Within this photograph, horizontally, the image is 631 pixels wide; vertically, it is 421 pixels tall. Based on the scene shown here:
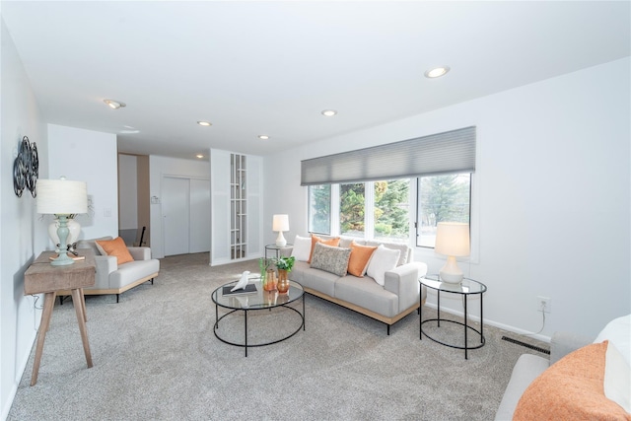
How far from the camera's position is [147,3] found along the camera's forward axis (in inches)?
55.8

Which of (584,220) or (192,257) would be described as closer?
(584,220)

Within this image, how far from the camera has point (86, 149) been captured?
12.8ft

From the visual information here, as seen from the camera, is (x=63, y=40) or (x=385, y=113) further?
(x=385, y=113)

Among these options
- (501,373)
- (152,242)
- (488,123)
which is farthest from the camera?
(152,242)

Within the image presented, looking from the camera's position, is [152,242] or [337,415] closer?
[337,415]

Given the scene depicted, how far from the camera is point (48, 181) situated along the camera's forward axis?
6.25ft

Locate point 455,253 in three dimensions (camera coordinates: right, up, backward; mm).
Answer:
(1214, -375, -2260)

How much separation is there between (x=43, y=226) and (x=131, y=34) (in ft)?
8.82

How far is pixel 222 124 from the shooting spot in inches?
140

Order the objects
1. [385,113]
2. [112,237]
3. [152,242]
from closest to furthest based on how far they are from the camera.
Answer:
[385,113], [112,237], [152,242]

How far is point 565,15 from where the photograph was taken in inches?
58.9

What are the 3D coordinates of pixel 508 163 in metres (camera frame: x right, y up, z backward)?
(1.84, 0.45, -2.50)

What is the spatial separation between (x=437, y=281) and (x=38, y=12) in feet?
11.3

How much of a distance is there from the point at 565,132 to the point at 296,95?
2.37 meters

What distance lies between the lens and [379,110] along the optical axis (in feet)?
9.82

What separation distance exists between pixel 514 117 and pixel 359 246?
2.00 m

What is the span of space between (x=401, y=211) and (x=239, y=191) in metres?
3.53

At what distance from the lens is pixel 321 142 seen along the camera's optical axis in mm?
4434

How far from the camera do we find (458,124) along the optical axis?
280 centimetres

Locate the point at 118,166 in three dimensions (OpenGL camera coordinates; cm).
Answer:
(-422, 95, -561)

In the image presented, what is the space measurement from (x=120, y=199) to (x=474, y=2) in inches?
262

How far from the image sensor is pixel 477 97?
262cm
